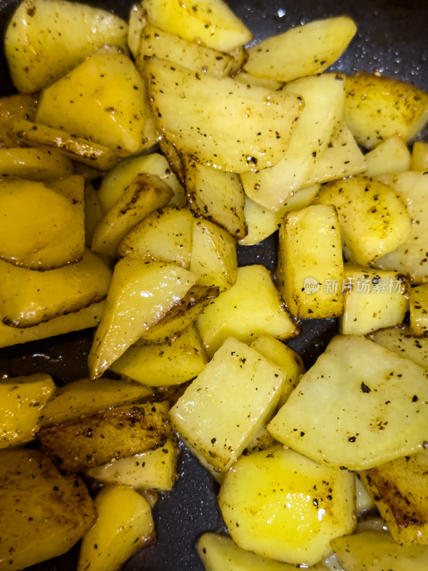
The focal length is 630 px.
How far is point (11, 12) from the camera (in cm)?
20.0
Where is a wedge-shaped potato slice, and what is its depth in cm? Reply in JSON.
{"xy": [222, 118], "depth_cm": 19.2}
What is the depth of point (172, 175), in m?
0.205
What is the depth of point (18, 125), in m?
0.195
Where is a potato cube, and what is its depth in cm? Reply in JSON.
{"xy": [287, 505], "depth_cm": 18.6}
